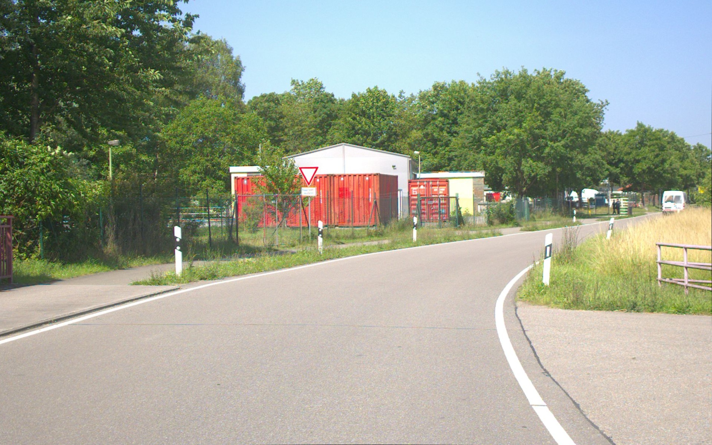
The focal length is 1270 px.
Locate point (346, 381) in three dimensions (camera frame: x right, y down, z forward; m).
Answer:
(-0.07, 1.40, 10.98)

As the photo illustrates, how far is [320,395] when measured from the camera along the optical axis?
10127 millimetres

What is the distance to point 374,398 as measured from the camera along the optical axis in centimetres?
1010

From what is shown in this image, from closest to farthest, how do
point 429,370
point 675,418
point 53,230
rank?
point 675,418 < point 429,370 < point 53,230

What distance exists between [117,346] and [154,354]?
0.74 metres

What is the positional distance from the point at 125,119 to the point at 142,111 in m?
0.96

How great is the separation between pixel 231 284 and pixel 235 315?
6633 millimetres

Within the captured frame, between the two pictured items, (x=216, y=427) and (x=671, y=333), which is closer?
(x=216, y=427)

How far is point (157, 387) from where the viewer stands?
10.4 metres

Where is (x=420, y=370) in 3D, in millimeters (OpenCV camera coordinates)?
(621, 1403, 11796)

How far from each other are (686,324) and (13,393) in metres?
9.97

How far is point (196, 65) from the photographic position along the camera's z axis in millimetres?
32869

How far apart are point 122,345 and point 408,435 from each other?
5734 mm

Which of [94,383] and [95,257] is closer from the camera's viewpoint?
[94,383]

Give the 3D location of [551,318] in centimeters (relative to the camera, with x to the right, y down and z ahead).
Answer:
(280, 142, 1802)

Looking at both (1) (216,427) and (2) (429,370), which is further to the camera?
(2) (429,370)

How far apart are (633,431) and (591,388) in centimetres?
216

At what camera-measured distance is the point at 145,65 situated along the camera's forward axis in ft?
111

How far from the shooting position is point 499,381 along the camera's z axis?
11.2 metres

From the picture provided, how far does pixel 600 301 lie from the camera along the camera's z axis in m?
19.8

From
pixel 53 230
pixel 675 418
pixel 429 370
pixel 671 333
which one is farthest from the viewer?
pixel 53 230

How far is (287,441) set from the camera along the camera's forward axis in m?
8.11

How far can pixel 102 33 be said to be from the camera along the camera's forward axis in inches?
1221
